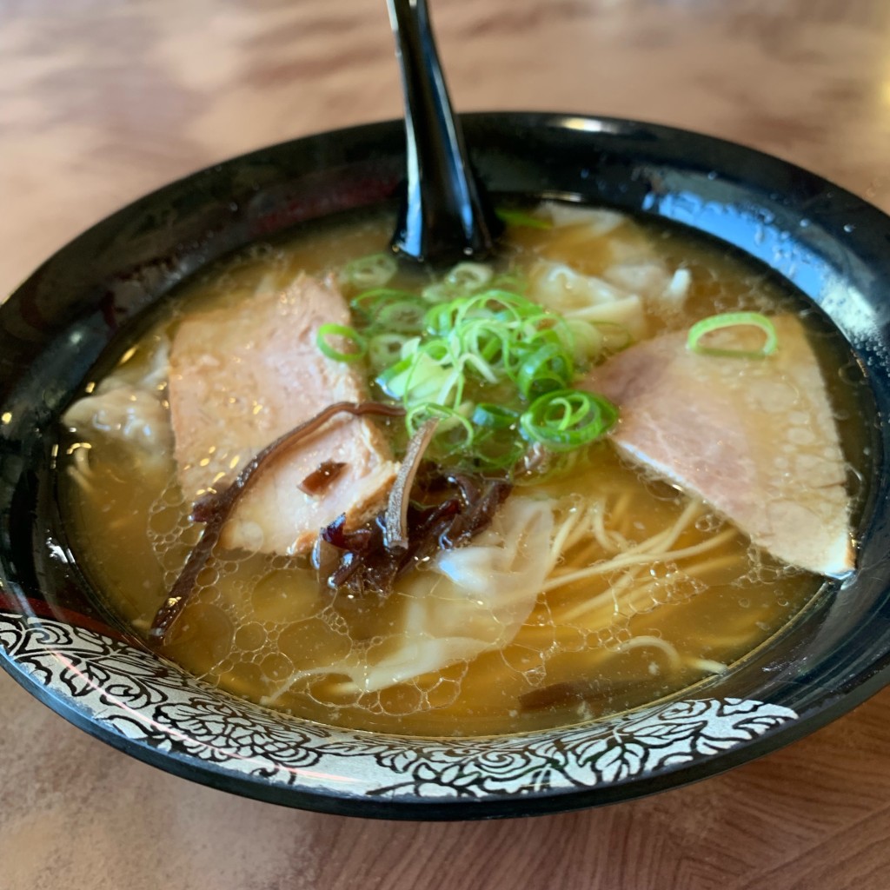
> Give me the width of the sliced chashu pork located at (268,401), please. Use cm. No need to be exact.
6 centimetres.
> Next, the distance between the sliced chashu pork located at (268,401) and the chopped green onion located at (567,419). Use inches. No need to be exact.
3 inches.
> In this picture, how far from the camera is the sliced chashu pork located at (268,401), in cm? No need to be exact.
25 centimetres.
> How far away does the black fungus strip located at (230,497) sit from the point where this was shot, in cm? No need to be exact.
23 centimetres.
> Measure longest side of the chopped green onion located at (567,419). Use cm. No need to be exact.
2 centimetres.
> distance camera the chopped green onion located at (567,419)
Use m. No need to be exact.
0.23 metres.
